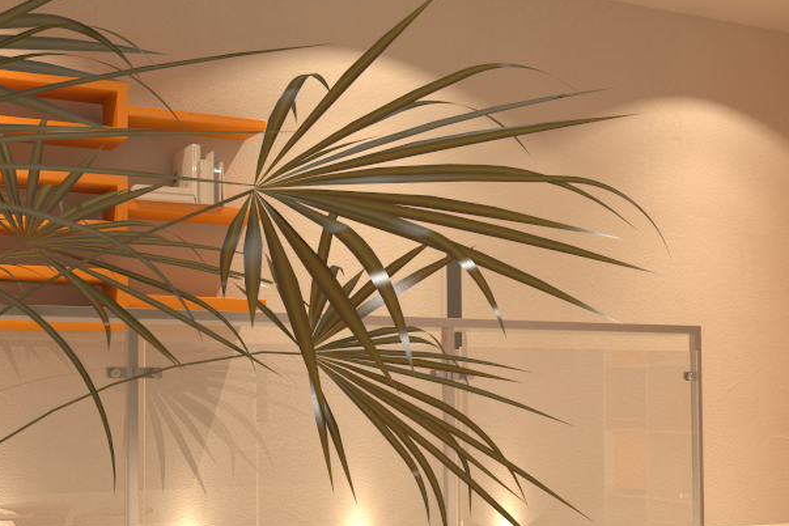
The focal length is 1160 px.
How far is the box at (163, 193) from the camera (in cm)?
447.3
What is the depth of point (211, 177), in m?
4.579
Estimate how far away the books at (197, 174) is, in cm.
456.9
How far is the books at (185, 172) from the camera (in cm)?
455.5
